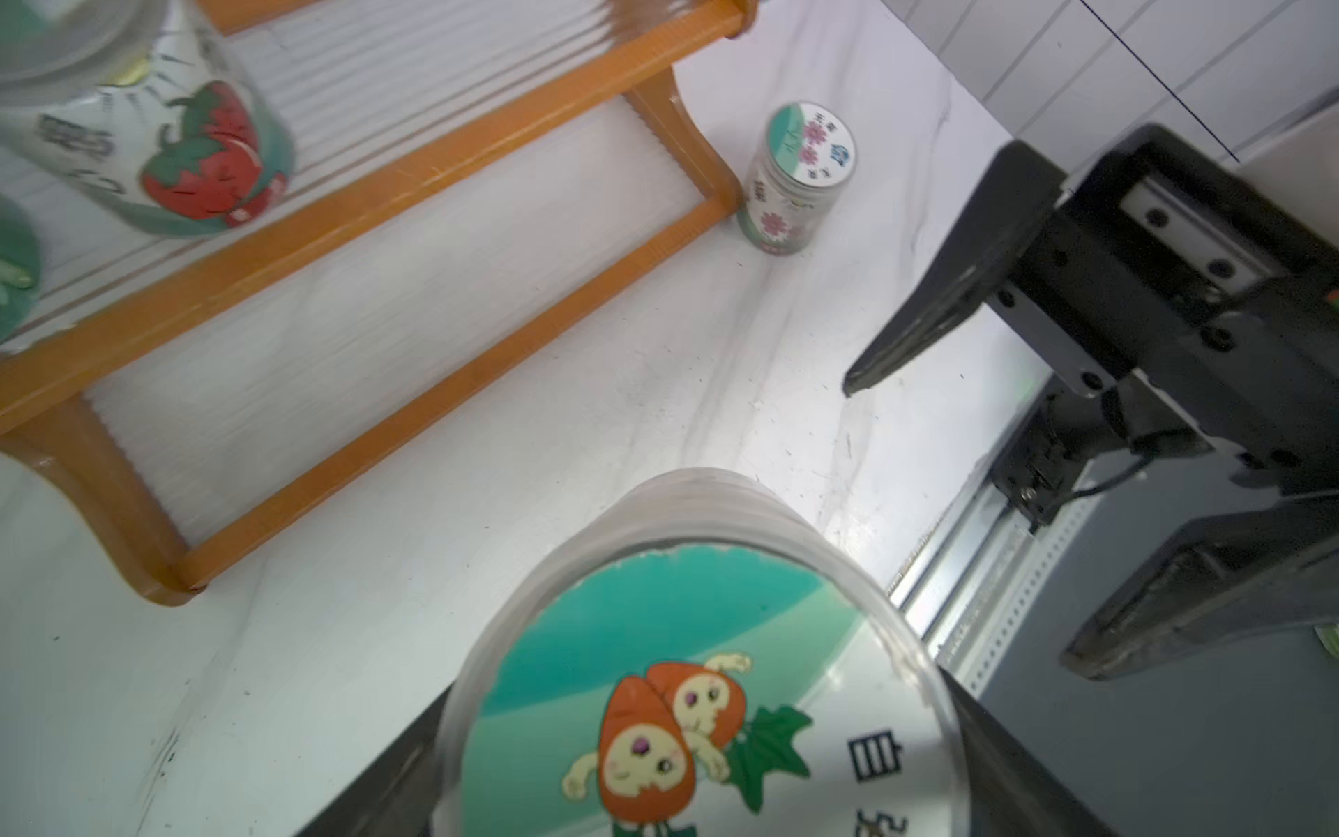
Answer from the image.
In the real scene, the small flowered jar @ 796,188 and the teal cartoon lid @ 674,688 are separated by 37.2 cm, point to point.
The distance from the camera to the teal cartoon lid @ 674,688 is 6.6 cm.
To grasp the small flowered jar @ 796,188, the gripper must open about 7.2 cm.
